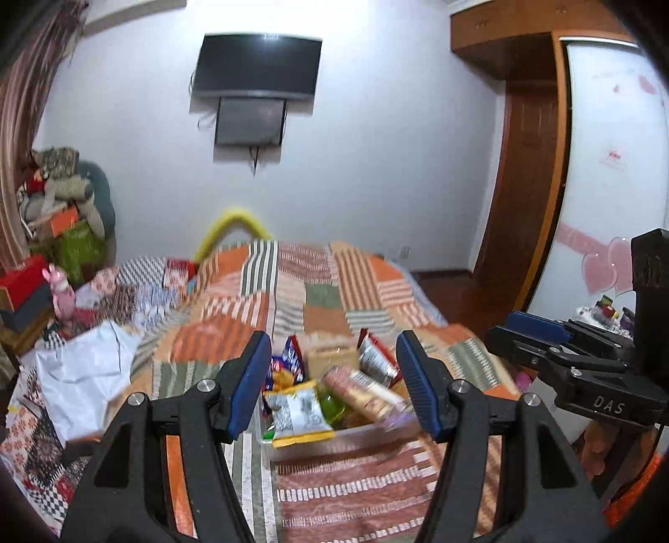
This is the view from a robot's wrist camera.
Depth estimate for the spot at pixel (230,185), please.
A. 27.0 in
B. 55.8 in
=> B
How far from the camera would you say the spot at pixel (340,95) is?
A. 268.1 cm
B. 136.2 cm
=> B
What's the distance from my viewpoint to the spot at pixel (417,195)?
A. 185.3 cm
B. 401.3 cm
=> A
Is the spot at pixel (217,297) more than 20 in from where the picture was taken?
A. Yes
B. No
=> A
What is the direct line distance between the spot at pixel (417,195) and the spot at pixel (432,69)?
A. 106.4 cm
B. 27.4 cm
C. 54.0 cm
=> A
